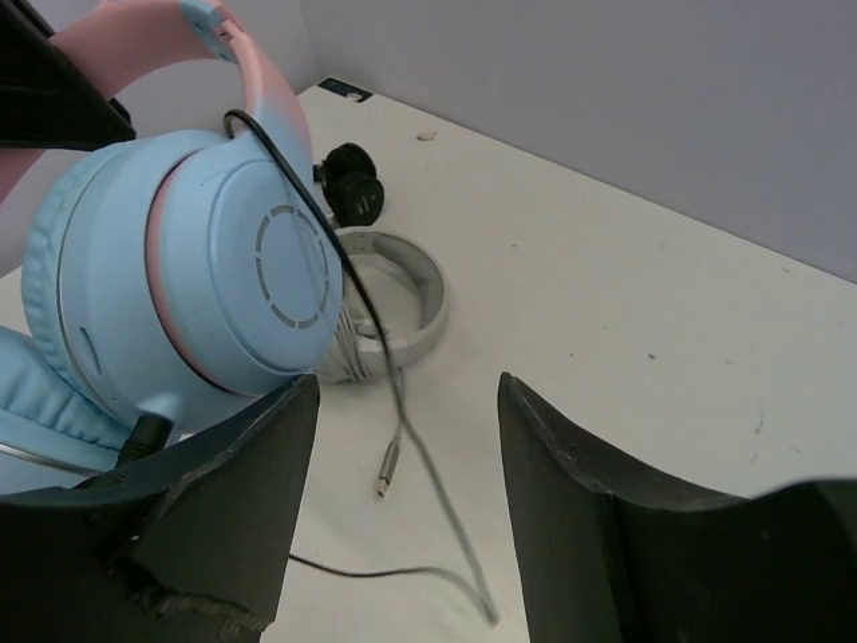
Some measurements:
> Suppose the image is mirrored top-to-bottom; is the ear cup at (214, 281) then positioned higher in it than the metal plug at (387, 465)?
no
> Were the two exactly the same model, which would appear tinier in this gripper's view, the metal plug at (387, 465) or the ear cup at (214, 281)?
the metal plug
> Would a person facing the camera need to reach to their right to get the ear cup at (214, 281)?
yes
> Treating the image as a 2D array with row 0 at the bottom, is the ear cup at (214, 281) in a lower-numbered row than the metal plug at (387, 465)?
no
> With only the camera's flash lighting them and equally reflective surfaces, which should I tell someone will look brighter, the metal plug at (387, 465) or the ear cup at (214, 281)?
the ear cup
